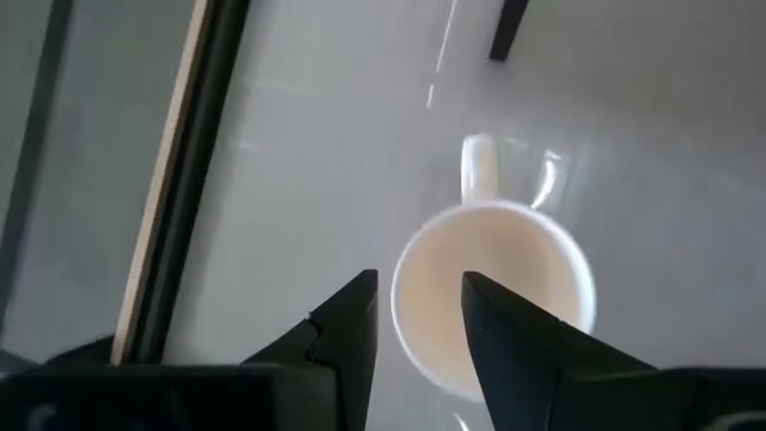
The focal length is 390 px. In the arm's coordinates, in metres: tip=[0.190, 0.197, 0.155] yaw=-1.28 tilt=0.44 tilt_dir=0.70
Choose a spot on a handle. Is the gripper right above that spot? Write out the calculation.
Handle: pixel (480, 183)
Going straight down, the gripper lands at: (436, 270)
Error right in the image ~ 0.020 m
Error up in the image ~ 0.039 m
Image right, in the arm's axes = (cos(yaw), sin(yaw)) = (cos(-1.28), sin(-1.28)) = (0.287, -0.958)
Image up, in the arm's axes = (-sin(yaw), cos(yaw)) = (0.958, 0.287)
Move = error right * image right + error up * image up = 0.020 * (0.287, -0.958) + 0.039 * (0.958, 0.287) = (0.043, -0.008) m
Target = tip + move = (0.190, 0.197) + (0.043, -0.008) = (0.233, 0.189) m
Length of the move = sqrt(0.043**2 + (-0.008)**2) = 0.044 m
Lined up (within 0.02 m)? 0.044 >= 0.02, so no
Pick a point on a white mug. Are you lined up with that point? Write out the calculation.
White mug: pixel (491, 237)
Going straight down, the gripper lands at: (436, 270)
Error right in the image ~ 0.024 m
Error up in the image ~ 0.015 m
Image right, in the arm's axes = (cos(yaw), sin(yaw)) = (cos(-1.28), sin(-1.28)) = (0.287, -0.958)
Image up, in the arm's axes = (-sin(yaw), cos(yaw)) = (0.958, 0.287)
Move = error right * image right + error up * image up = 0.024 * (0.287, -0.958) + 0.015 * (0.958, 0.287) = (0.021, -0.019) m
Target = tip + move = (0.190, 0.197) + (0.021, -0.019) = (0.211, 0.178) m
Length of the move = sqrt(0.021**2 + (-0.019)**2) = 0.028 m
Lined up (within 0.02 m)? 0.028 >= 0.02, so no
